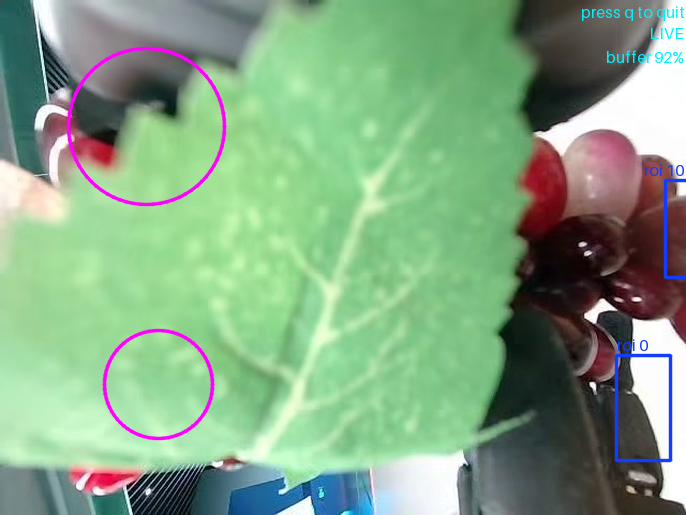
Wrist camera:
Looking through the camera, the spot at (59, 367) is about 5.6 centimetres away.
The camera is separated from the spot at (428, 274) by 6.8 centimetres.
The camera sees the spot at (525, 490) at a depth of 7.0 centimetres.
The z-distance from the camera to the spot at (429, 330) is 7.1 centimetres.
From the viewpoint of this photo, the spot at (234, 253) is 6.2 centimetres away.
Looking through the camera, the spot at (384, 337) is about 7.1 centimetres away.
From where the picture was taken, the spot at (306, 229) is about 6.3 centimetres away.
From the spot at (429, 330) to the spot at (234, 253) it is 4.4 centimetres.
